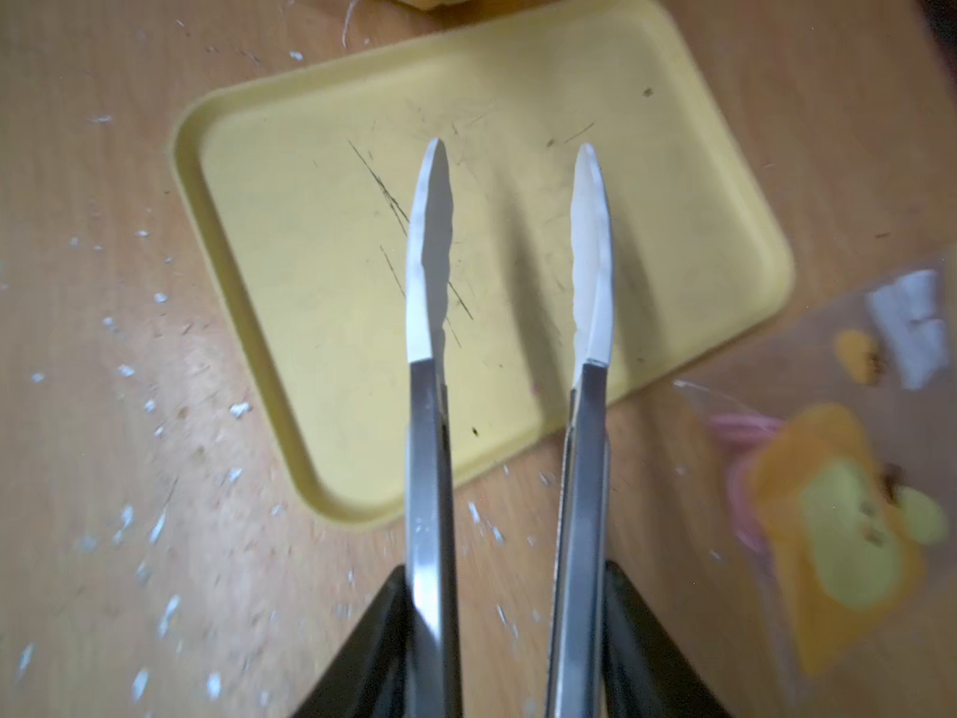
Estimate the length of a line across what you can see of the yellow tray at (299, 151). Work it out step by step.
Actual size ≈ 31.4 cm
Opposite edges: (237, 331), (731, 137)
Size in the image = √((731 − 237)² + (331 − 137)²) = 531 px
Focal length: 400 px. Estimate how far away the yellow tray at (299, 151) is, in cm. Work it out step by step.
Distance from the camera = focal length × actual size ÷ size in the image = 400 × 31.4 ÷ 531 = 23.7 cm
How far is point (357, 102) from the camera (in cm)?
22.8
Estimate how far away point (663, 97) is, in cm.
26.8
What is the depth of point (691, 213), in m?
0.256
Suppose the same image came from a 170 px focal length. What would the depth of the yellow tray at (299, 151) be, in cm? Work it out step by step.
Distance from the camera = focal length × actual size ÷ size in the image = 170 × 31.4 ÷ 531 = 10.1 cm
